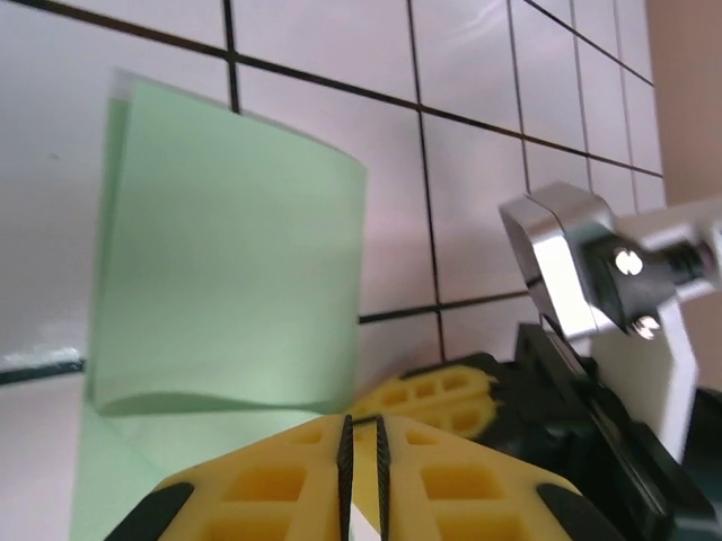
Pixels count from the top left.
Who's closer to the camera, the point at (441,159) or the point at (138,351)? It's the point at (138,351).
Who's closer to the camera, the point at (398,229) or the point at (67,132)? It's the point at (67,132).
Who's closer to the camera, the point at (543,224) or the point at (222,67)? It's the point at (543,224).
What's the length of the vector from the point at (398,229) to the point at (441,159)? 2.0 inches
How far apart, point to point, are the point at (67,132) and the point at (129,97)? Roughly 0.8 inches.
